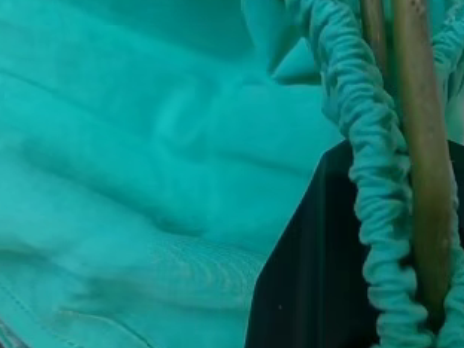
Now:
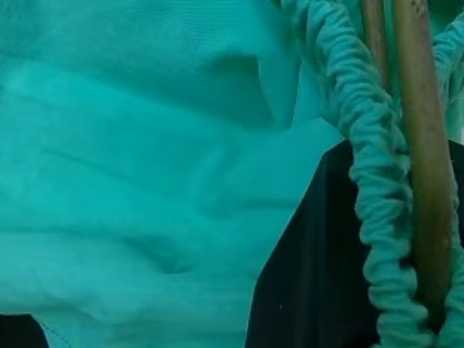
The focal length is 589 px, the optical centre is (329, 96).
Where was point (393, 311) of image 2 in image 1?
moved
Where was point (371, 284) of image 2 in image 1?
on the gripper
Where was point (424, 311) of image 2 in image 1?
on the gripper
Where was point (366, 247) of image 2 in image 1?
on the gripper
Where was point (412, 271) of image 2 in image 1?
on the gripper
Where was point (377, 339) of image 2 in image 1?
on the gripper
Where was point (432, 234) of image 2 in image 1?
on the gripper
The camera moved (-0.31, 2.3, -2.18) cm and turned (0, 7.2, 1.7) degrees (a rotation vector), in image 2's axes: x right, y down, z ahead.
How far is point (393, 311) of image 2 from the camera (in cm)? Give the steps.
In image 1: it moved, so can't triangulate
Estimated depth ~ 5.9 cm
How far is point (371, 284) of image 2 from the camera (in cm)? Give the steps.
In image 1: it moves with the camera, so can't triangulate
Estimated depth ~ 6.1 cm
